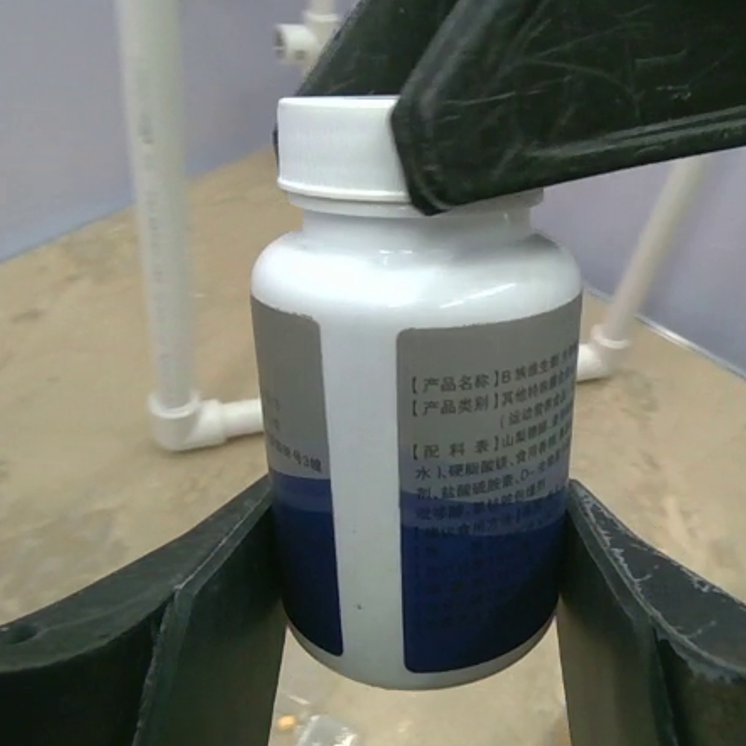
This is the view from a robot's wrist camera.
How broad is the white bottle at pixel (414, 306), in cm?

4.6 cm

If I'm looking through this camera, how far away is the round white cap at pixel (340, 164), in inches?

3.6 in

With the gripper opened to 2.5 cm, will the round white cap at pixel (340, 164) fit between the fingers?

Yes

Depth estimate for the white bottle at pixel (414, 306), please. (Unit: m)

0.092 m

